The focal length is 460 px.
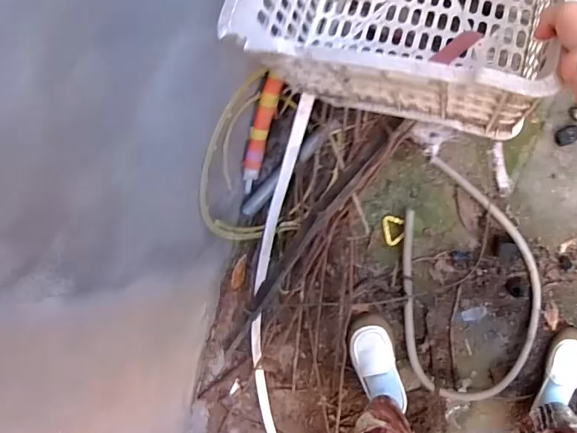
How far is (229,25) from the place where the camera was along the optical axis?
1.354 ft

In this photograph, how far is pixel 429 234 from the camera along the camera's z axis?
889 mm

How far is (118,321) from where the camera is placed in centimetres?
61.4

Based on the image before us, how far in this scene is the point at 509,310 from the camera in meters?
0.86

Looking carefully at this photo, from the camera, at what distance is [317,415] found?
3.219 ft

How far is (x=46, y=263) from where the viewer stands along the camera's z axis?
433 mm
